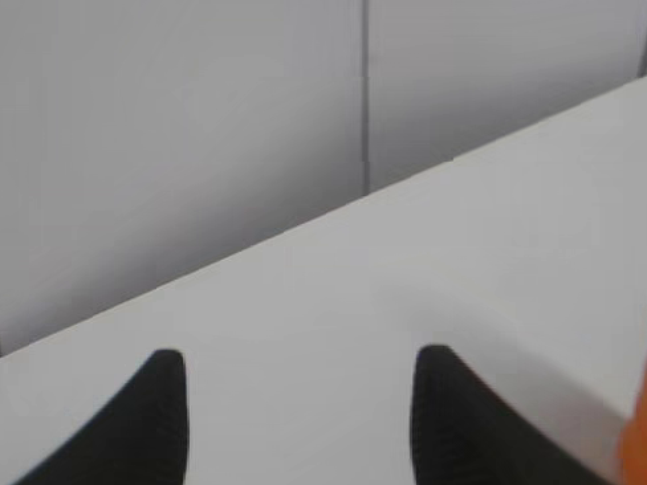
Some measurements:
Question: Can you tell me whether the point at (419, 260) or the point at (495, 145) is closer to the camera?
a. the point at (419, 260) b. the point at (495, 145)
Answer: a.

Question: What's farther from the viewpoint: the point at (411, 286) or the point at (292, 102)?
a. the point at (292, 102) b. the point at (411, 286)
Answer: a.

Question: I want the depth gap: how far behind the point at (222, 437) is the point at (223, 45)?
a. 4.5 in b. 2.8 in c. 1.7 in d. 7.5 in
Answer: a.

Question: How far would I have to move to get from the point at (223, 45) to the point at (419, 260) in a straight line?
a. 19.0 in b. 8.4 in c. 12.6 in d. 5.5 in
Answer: b.

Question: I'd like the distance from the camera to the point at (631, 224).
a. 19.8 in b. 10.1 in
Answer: a.

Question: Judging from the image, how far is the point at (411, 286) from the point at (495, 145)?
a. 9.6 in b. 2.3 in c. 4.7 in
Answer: a.

